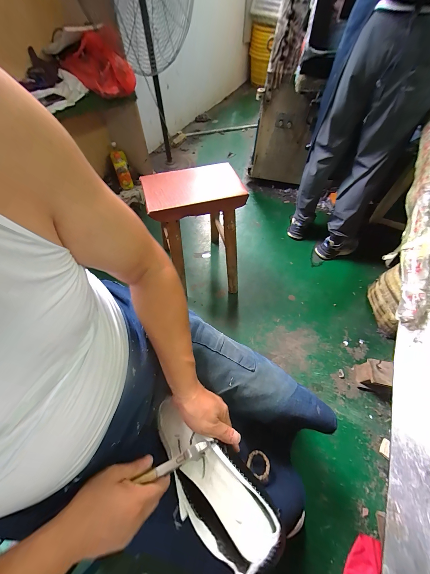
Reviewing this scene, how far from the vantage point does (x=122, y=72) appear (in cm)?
101.4

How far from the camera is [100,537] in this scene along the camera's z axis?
0.252 m

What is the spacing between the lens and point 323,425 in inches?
18.53

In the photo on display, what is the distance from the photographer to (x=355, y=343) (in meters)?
1.035

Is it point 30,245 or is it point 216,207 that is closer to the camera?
point 30,245

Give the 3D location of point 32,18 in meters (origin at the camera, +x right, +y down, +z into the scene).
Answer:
(-0.811, -1.192, 0.965)

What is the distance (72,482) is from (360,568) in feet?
3.057

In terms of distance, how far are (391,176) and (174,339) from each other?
1148 millimetres

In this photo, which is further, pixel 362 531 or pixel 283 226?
pixel 283 226

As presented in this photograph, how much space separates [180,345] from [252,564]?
11.18 inches

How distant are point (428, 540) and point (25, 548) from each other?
41.3cm

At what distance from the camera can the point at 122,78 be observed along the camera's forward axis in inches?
40.66

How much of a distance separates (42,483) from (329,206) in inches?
73.69

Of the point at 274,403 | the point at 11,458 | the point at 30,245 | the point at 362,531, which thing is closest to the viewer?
the point at 30,245

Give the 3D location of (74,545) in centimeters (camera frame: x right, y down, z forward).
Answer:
(-15.6, 28.6, 24.0)

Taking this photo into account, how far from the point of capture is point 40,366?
0.212 metres

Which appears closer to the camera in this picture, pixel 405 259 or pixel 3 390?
pixel 3 390

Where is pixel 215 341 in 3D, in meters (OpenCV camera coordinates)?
(0.000, 0.113, 0.452)

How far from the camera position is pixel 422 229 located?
475 millimetres

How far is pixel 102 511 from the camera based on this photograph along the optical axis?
261mm

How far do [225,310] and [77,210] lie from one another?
952 millimetres

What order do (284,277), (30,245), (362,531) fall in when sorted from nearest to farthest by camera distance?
1. (30,245)
2. (362,531)
3. (284,277)

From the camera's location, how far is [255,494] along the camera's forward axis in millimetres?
299
